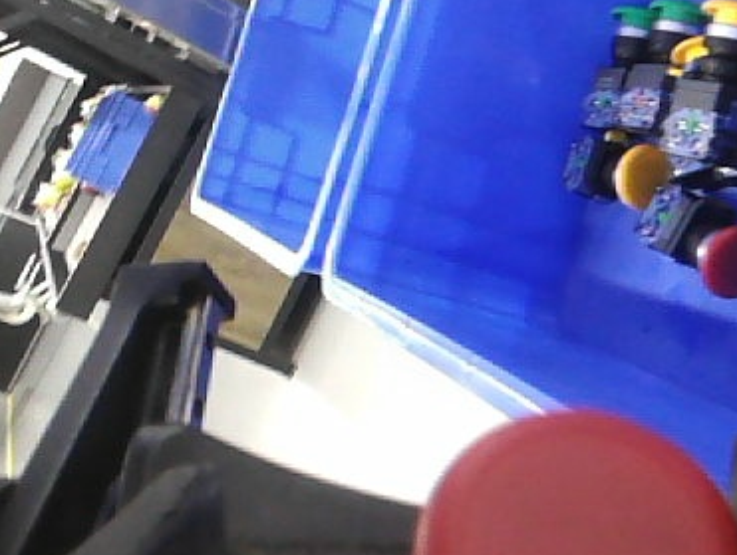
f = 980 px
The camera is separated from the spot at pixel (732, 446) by 40 cm.
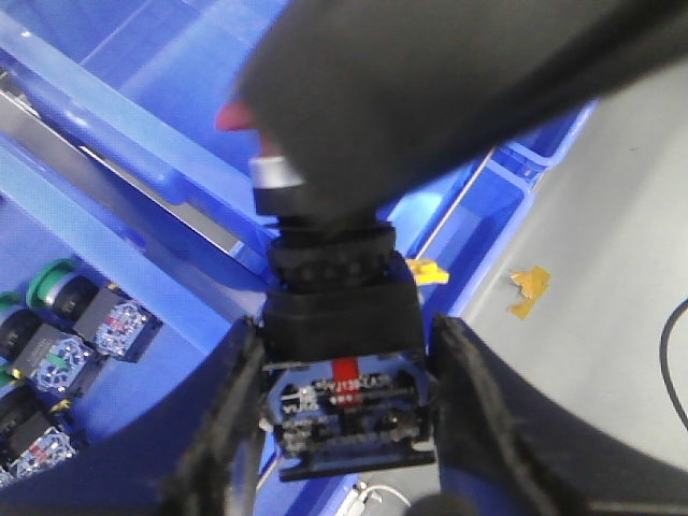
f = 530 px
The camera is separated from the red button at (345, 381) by 11 cm.
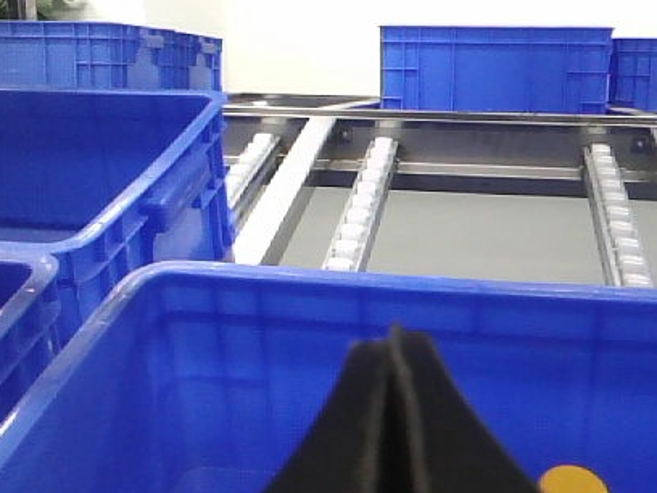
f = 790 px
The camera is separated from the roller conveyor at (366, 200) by 97 cm.
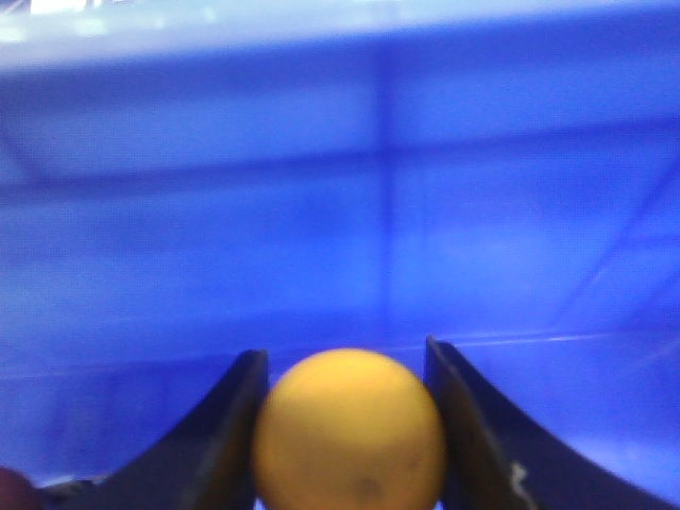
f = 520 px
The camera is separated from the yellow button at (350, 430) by 9 cm.
